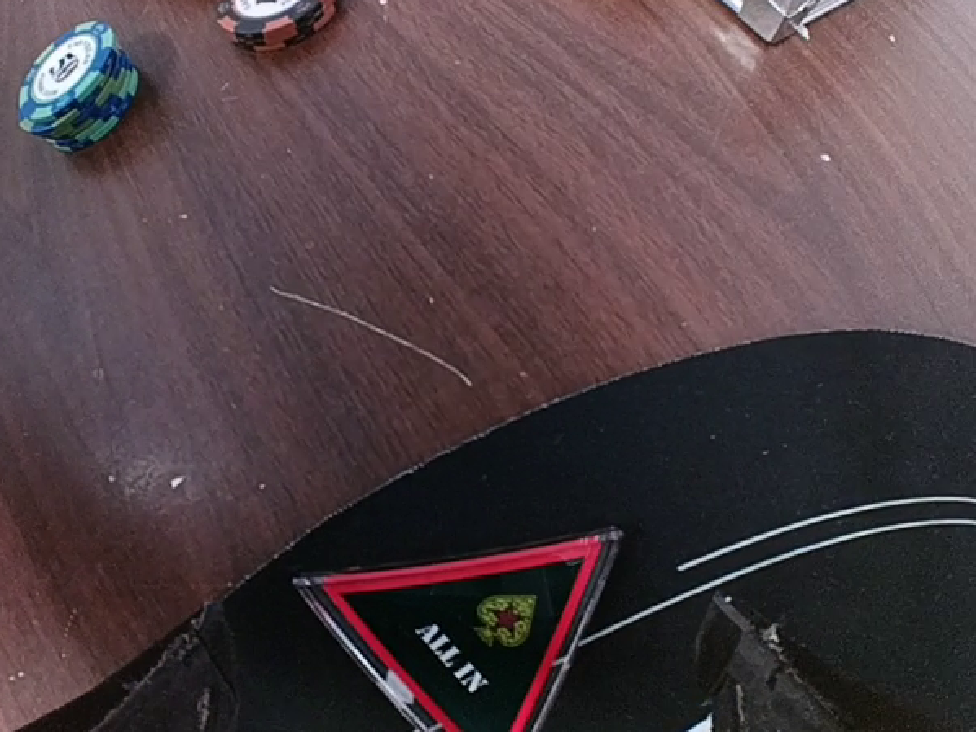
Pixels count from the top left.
For the fingertips to be even with the red-edged black triangle marker, the arm must advance 0.4 inches.
